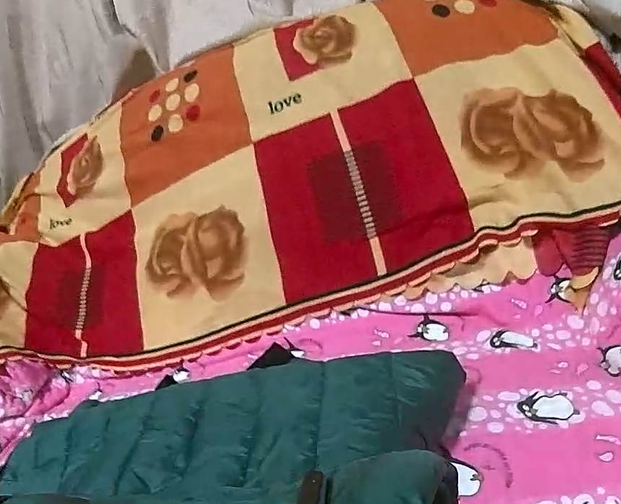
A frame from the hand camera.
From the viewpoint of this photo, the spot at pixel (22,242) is 815 mm away.
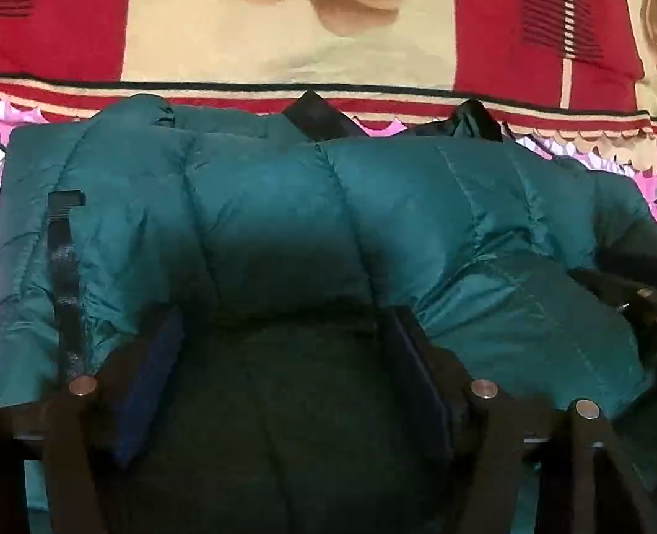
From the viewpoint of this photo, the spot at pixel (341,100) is 275 mm away.
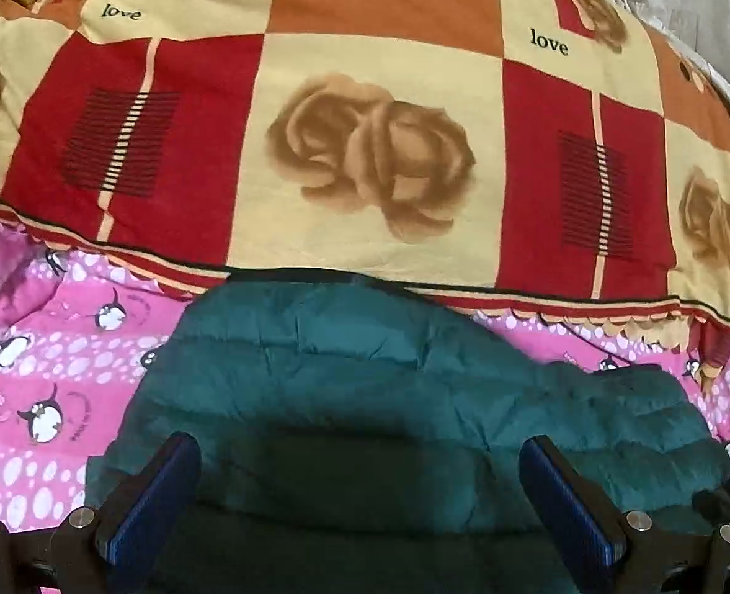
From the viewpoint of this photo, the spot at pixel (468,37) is 349 mm away.
